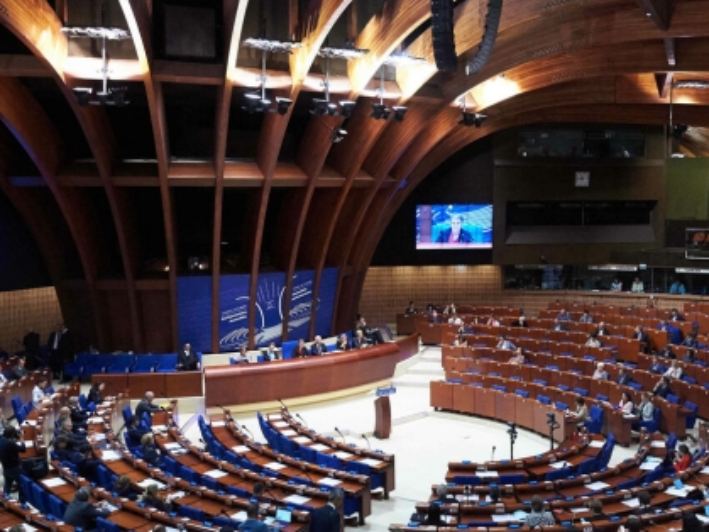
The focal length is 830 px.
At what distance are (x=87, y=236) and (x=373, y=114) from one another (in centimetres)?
924

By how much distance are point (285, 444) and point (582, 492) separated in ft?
19.1

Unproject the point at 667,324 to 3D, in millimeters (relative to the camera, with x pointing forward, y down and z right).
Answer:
(25205, 1848, 9802)

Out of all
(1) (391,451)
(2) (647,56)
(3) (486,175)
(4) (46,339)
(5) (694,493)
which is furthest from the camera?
(3) (486,175)

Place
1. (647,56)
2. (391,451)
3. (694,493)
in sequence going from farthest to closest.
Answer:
1. (647,56)
2. (391,451)
3. (694,493)

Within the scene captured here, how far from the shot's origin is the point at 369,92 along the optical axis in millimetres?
22100

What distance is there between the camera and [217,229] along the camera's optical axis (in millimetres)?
23729

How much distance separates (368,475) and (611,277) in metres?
22.7

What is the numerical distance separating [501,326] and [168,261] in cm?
1116

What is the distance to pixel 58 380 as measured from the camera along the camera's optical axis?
24.8 metres

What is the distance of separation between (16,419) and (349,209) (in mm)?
13582

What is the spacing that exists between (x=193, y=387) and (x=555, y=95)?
16.3 m

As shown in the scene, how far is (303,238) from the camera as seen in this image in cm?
2857

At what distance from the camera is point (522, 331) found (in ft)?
88.1

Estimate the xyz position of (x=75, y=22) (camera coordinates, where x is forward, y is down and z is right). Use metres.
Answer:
(19.96, -5.61, -6.37)

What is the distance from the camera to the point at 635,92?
28.7m

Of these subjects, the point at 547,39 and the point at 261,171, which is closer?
the point at 547,39

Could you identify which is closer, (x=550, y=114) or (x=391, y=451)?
(x=391, y=451)

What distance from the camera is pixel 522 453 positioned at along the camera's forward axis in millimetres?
17867

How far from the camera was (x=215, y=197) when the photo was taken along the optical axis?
74.7 ft

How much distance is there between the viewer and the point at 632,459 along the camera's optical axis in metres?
13.9

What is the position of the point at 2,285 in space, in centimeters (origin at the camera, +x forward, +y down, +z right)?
(2553, 53, -1005)

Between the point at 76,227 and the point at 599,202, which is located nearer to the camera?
the point at 76,227
